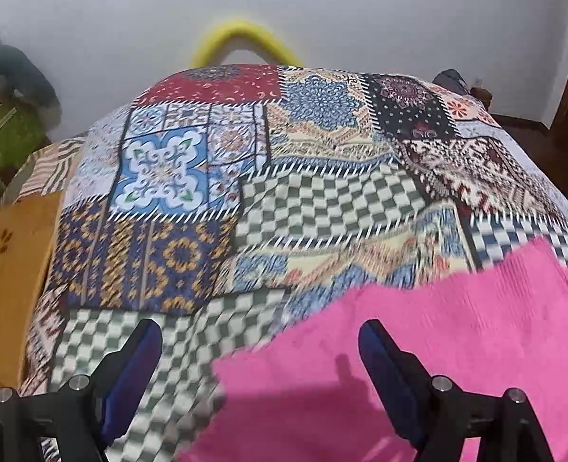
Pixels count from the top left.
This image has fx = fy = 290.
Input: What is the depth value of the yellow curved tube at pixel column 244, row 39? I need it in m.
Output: 1.005
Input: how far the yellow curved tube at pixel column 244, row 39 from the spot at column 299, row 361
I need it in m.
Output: 1.214
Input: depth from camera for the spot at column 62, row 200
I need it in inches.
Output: 14.1
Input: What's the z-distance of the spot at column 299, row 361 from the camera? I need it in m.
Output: 0.178
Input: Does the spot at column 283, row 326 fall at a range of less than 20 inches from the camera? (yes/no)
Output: yes
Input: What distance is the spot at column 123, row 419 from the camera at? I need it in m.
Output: 0.062
